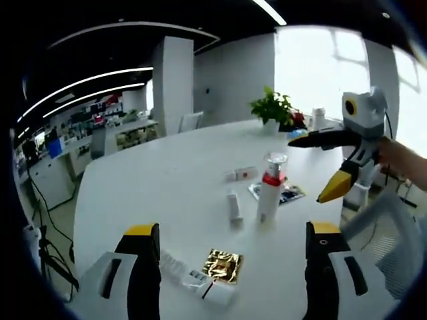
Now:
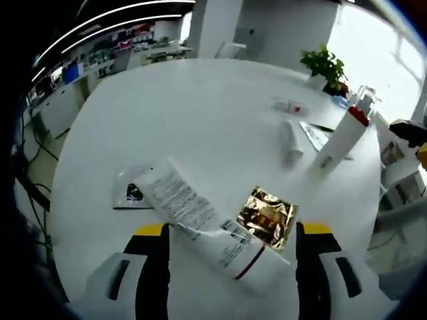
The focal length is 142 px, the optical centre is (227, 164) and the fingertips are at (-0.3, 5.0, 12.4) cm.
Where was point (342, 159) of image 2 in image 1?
[274, 211]
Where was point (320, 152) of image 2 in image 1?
[258, 211]
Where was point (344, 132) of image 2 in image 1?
[265, 194]
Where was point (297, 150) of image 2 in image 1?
[236, 218]
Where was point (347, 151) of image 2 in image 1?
[274, 205]
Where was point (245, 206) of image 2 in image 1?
[207, 262]
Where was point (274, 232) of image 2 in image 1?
[227, 273]
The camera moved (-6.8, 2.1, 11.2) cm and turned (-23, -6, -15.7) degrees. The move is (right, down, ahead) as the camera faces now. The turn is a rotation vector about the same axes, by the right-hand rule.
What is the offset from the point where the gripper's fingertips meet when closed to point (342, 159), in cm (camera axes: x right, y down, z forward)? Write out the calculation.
Match in image 1: (274, 211)
Lens distortion: too large to triangulate
Depth ≈ 16.4 cm
Right of the camera ≈ 17.6 cm
Down from the camera ≈ -0.8 cm
Offset = (right, down, depth) - fingertips = (17.6, -0.8, 16.4) - (-0.3, 5.0, 12.4) = (17.9, -5.8, 4.0) cm
Would the fingertips close on that exact spot? no
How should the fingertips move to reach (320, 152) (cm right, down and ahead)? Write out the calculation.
Match in image 1: (258, 211)
Lens distortion: too large to triangulate
Depth ≈ 19.3 cm
Right of the camera ≈ 15.0 cm
Down from the camera ≈ -1.9 cm
Offset = (right, down, depth) - fingertips = (15.0, -1.9, 19.3) - (-0.3, 5.0, 12.4) = (15.3, -6.9, 6.9) cm
Would the fingertips close on that exact spot? no
